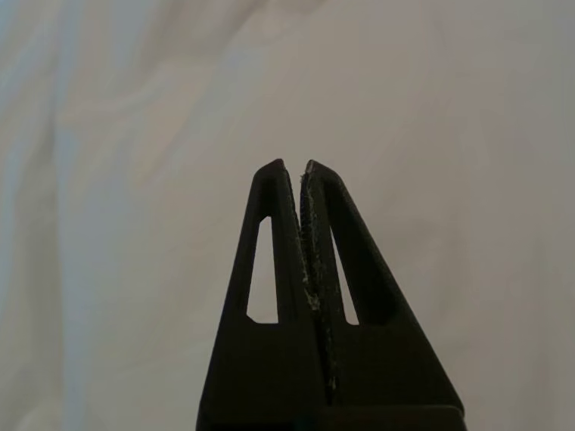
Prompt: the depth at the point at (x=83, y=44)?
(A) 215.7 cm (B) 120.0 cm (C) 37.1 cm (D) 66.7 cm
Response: C

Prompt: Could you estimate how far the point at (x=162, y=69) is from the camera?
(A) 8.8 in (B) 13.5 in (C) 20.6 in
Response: B

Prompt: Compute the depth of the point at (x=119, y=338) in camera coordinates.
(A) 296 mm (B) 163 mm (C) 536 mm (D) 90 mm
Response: A

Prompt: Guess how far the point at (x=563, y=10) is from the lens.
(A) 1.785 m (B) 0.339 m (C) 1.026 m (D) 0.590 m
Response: B

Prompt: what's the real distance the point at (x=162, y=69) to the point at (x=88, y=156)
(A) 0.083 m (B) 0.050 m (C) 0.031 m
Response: A

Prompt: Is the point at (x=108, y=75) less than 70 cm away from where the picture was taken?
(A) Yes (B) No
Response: A

